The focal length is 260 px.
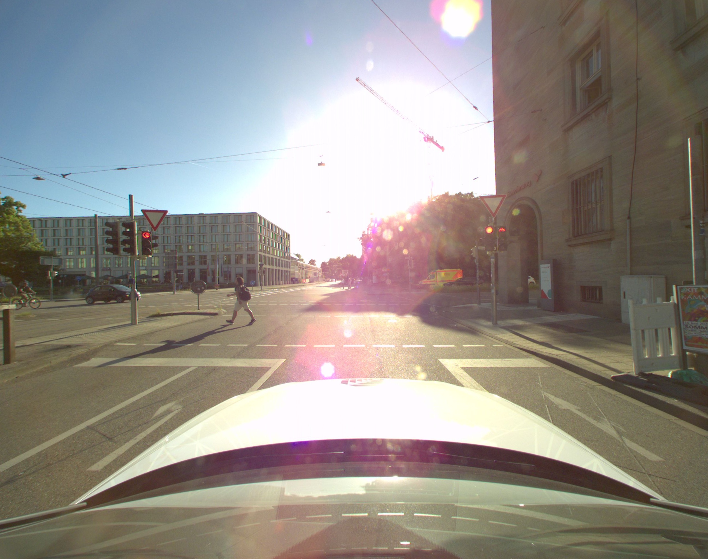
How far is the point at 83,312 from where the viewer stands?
14.3m

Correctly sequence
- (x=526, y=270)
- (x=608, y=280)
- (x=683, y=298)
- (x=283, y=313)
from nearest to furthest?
(x=683, y=298)
(x=608, y=280)
(x=283, y=313)
(x=526, y=270)

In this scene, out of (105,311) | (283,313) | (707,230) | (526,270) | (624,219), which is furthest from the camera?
(105,311)

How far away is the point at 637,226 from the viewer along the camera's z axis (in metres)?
7.12

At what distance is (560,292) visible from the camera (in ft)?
32.6

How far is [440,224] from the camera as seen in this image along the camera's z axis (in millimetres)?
42387

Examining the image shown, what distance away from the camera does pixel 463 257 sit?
42708 mm

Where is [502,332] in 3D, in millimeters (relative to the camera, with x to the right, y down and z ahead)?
(4023, 1499, 7446)

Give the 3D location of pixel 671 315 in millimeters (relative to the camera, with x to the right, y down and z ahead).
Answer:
(4347, 515, 3686)

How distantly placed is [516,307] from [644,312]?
8.61 m

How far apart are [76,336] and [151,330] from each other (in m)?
1.62

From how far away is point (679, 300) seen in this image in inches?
143

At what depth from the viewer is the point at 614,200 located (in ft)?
25.4

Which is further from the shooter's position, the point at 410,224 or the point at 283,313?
the point at 410,224

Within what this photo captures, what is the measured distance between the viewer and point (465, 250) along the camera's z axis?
43.1 metres

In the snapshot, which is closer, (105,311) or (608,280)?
(608,280)

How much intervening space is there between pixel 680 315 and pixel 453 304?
11.7m

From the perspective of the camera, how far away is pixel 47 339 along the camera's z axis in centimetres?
706

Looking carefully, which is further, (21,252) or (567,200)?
(21,252)

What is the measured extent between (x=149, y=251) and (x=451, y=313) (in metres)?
11.7

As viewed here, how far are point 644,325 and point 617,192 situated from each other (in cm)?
613

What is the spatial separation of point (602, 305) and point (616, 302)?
0.45 metres

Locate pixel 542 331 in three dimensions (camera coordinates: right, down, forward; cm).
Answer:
(488, 140, 703)
